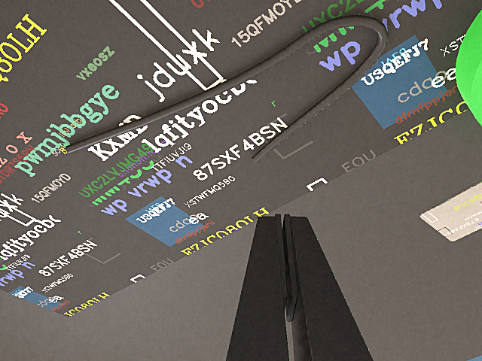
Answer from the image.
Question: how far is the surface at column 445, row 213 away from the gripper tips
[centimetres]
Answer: My estimate: 26 cm.

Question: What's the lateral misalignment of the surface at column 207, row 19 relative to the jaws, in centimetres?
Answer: It comes to 3 cm left.

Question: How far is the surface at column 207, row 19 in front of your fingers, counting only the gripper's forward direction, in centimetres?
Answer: 14 cm along the approach axis.

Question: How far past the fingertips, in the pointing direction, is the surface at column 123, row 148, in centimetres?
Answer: I'd say 14 cm.

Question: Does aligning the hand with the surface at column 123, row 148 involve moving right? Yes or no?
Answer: no

